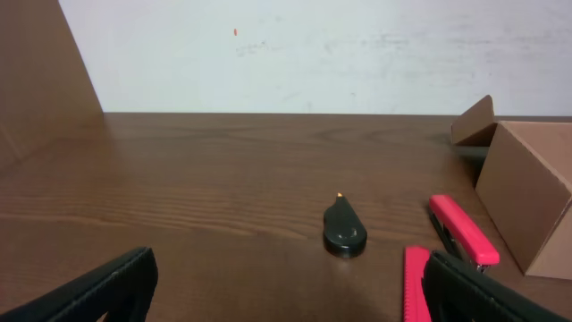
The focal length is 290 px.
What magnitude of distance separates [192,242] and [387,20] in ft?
1.576

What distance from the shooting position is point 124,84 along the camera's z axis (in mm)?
647

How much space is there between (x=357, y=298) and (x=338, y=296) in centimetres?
1.7

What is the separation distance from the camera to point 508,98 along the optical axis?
1.831ft

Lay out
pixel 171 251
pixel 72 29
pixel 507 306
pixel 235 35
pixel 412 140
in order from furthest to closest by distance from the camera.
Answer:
pixel 72 29
pixel 235 35
pixel 412 140
pixel 171 251
pixel 507 306

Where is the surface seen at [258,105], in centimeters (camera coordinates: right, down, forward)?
(-6.5, -12.3, 63.2)

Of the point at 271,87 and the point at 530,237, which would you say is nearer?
the point at 530,237

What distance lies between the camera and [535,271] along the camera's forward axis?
271 millimetres

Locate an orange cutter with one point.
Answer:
(416, 282)

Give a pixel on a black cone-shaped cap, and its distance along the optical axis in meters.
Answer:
[344,230], 0.311 meters

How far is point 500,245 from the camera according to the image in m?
0.307

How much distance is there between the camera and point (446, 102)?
1.894ft

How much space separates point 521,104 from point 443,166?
28.1cm

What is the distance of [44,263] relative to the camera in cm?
31.3

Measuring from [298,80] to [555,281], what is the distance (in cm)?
48.3

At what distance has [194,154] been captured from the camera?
50.4 centimetres

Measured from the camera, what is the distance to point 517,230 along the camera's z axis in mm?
289

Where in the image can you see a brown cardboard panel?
(40, 76)

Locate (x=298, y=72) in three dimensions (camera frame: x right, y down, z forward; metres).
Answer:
(0.019, -0.179, 0.581)

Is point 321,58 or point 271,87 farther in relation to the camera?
point 271,87
